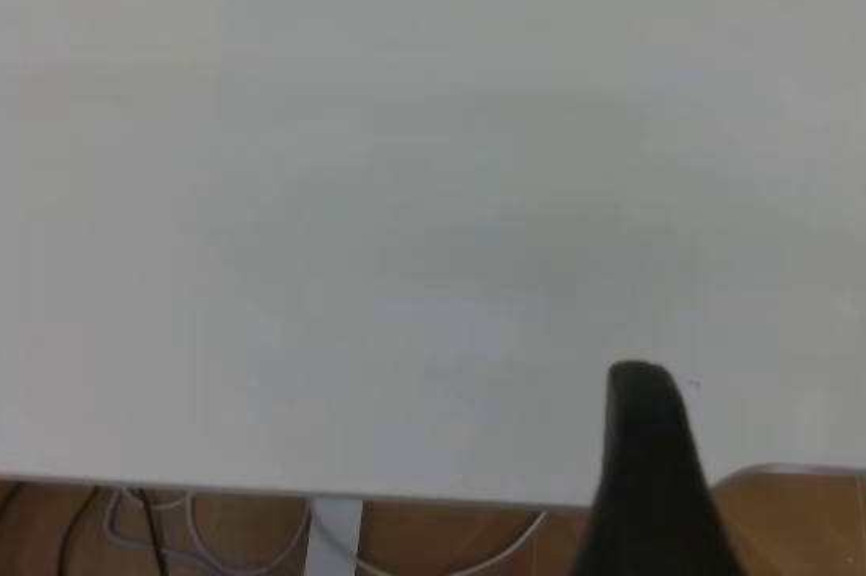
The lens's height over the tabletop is 46.9 cm.
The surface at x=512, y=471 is 0.0 cm above the tabletop.
